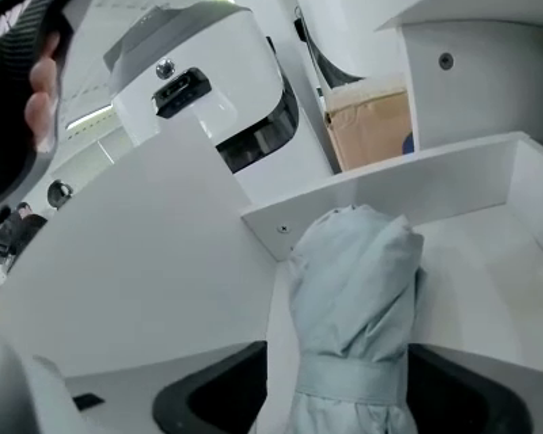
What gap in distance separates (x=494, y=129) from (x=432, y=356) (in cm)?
21.8

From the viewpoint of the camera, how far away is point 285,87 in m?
0.60

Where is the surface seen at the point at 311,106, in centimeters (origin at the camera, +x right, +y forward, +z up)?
(17.4, 97.1, 56.0)

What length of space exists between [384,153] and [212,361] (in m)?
0.29

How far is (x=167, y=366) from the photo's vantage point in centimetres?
7.2

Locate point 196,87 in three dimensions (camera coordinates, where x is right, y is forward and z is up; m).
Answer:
(-0.215, 0.524, 0.341)

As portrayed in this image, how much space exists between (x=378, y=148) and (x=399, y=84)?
0.10 meters

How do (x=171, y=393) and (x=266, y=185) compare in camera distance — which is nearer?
(x=171, y=393)

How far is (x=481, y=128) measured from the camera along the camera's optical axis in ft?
0.40

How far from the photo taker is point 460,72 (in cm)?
10.7

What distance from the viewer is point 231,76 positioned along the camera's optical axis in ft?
1.70

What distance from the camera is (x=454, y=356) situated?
2.03 inches

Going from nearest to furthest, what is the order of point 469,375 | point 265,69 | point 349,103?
point 469,375 → point 349,103 → point 265,69

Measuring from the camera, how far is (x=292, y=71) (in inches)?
36.45

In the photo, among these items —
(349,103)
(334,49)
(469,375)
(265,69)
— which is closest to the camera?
(469,375)

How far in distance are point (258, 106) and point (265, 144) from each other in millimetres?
107

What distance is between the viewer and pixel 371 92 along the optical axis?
231 millimetres

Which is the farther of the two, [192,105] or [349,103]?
[192,105]

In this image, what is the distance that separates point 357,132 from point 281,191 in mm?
411

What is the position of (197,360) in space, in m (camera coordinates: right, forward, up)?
(-0.036, 0.080, -0.060)

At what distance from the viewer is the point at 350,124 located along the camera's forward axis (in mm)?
248

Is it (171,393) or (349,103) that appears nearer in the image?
(171,393)

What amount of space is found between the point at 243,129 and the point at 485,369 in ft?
2.08
